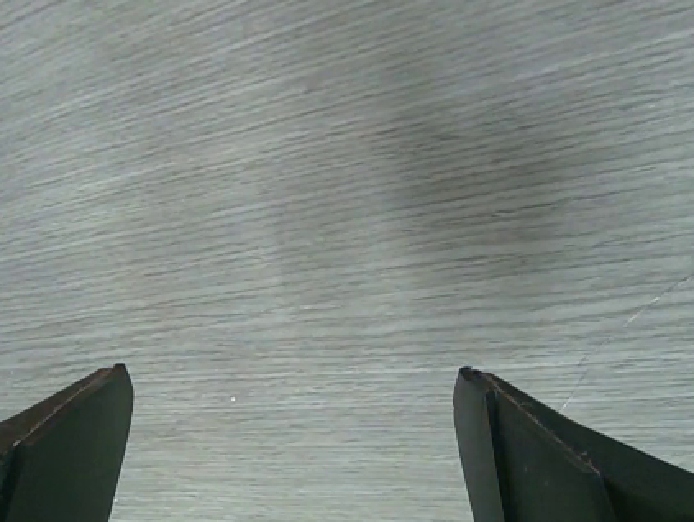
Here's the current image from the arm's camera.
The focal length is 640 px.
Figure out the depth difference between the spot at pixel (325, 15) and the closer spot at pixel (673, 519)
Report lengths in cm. approximately 12.8 cm
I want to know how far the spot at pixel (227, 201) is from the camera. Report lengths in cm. approximately 22.2 cm
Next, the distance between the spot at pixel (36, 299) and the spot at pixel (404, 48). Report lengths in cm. approximately 18.3 cm
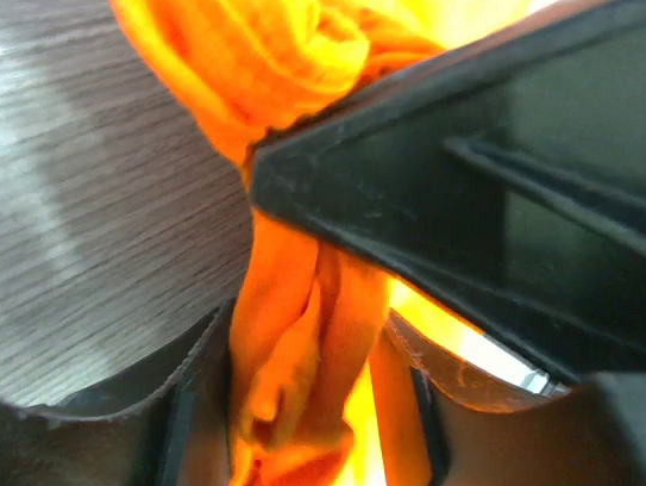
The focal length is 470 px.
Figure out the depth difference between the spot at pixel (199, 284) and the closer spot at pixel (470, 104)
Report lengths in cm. approximately 8.8 cm
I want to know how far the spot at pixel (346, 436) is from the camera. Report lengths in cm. approximately 11.4 cm
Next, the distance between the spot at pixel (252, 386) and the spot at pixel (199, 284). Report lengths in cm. approximately 5.6 cm
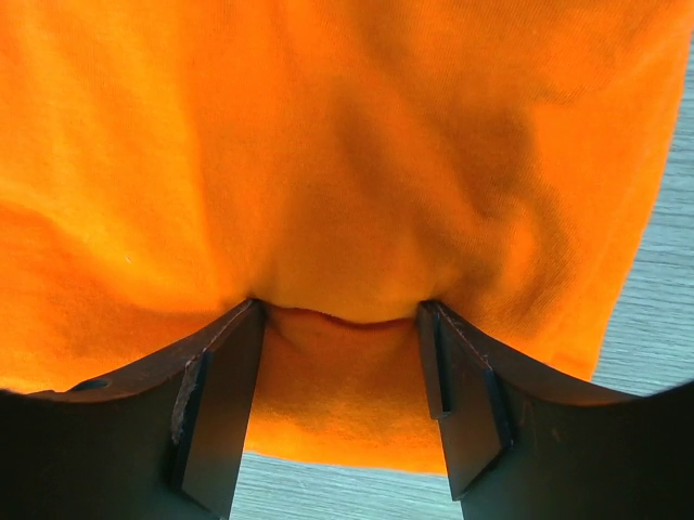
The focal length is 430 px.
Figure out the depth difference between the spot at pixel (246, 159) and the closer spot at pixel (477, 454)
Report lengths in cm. approximately 3.0 cm
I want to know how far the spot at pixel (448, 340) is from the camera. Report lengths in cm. approximately 11.5 cm
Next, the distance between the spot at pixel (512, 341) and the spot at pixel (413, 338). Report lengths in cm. approximately 3.1 cm
